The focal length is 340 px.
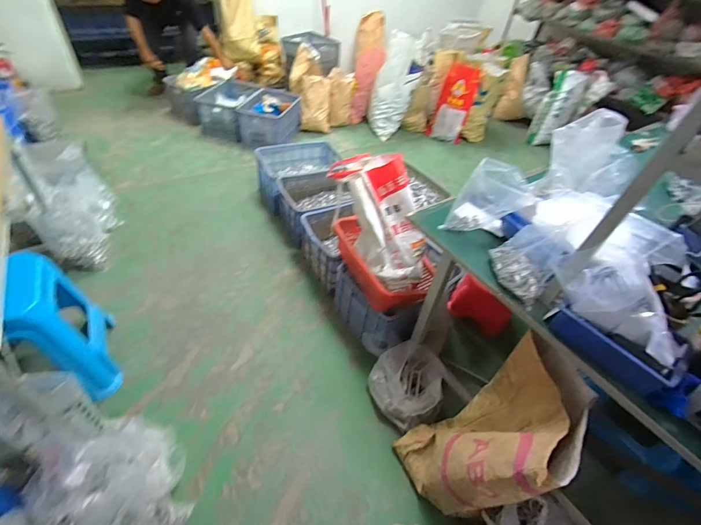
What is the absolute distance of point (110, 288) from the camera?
1.625 m

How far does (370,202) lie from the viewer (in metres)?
1.263

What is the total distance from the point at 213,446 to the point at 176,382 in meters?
0.295

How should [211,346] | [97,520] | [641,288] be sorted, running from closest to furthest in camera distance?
[641,288]
[97,520]
[211,346]

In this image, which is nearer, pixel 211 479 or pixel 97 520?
pixel 97 520

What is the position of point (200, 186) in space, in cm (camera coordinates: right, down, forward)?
(-100.4, -51.1, 228.3)

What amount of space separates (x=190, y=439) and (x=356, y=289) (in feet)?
2.673

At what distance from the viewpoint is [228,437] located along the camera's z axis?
1.233 metres

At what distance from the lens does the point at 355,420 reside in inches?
50.62

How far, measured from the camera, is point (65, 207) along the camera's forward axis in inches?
66.74

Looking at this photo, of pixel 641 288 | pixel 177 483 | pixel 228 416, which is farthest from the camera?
pixel 228 416

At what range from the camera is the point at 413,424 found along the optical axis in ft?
4.179

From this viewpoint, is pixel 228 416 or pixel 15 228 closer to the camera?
pixel 228 416

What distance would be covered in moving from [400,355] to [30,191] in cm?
178.2

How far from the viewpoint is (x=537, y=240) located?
2.905ft

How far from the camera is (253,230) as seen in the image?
6.521 feet

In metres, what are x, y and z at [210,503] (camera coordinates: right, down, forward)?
(-0.449, 0.771, 1.088)

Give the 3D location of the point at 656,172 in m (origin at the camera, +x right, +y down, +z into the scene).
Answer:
(0.561, -0.165, 0.622)

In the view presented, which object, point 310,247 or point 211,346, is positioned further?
point 310,247

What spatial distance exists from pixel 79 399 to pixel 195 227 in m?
1.168

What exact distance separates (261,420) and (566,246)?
116.7cm

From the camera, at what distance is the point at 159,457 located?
3.625 ft

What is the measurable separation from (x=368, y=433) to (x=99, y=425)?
0.894m
